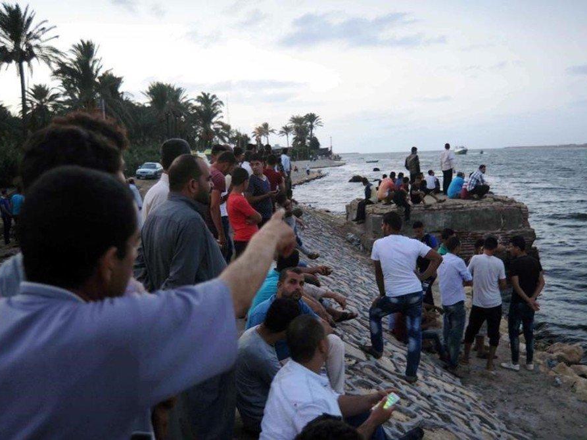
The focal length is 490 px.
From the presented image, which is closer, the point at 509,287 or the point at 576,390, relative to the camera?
the point at 576,390

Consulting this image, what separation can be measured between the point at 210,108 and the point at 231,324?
233 feet

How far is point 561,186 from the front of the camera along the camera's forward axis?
208ft

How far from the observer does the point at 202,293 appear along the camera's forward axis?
1.34 m

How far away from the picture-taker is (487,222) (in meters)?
17.0

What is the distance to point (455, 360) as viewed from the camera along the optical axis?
337 inches

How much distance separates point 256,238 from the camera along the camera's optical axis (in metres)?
1.62

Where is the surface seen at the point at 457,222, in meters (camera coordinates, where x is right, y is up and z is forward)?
(5.87, -0.11, 17.23)

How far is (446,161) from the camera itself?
19.4 meters

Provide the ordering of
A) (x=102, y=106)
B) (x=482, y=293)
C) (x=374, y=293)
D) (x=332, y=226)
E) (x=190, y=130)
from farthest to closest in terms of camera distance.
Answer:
(x=190, y=130) → (x=332, y=226) → (x=374, y=293) → (x=102, y=106) → (x=482, y=293)

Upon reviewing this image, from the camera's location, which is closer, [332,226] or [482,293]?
[482,293]

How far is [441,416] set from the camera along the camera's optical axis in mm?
6229

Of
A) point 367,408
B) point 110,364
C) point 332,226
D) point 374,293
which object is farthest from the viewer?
point 332,226

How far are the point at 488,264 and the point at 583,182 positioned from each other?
236 ft

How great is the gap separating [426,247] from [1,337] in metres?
6.15

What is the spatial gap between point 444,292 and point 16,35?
114 feet

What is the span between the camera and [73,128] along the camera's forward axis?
1.87m

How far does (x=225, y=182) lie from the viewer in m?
8.03

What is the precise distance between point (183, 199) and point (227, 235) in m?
4.89

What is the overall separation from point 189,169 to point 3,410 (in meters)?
2.64

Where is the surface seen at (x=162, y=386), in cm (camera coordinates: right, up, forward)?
(-32, -41, 125)

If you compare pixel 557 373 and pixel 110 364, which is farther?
pixel 557 373

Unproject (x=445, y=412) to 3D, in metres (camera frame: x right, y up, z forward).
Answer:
(2.00, -2.54, 6.36)
